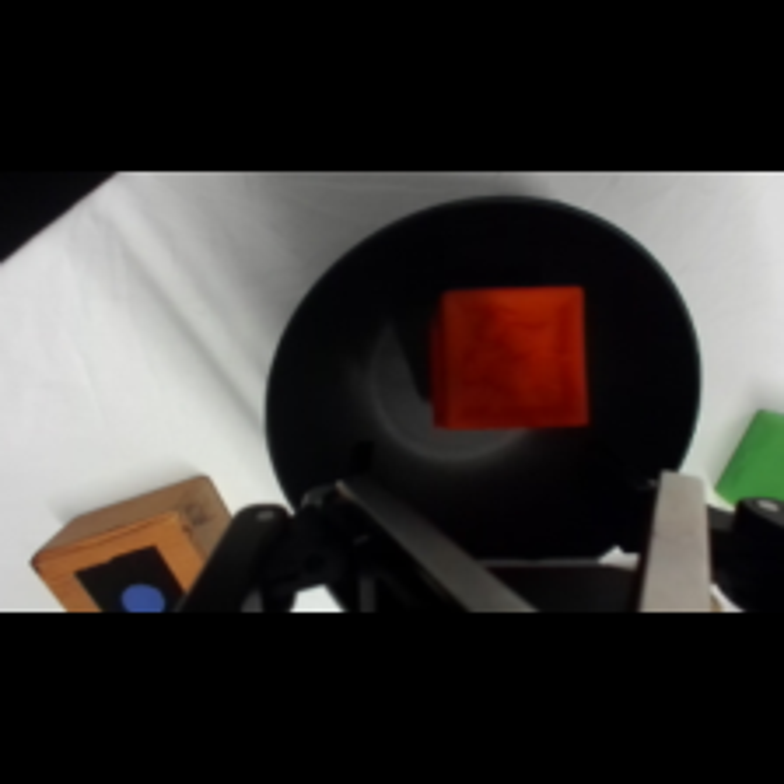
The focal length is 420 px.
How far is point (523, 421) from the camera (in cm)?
15.6
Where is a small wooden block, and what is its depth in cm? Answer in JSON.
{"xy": [131, 558], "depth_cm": 21.6}
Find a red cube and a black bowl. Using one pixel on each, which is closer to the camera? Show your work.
Red cube: pixel (509, 358), depth ≈ 15.3 cm
Black bowl: pixel (334, 376), depth ≈ 20.5 cm
Compare the depths: 15.3 < 20.5
Closer: red cube
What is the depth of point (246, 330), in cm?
21.7
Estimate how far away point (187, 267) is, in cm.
20.7
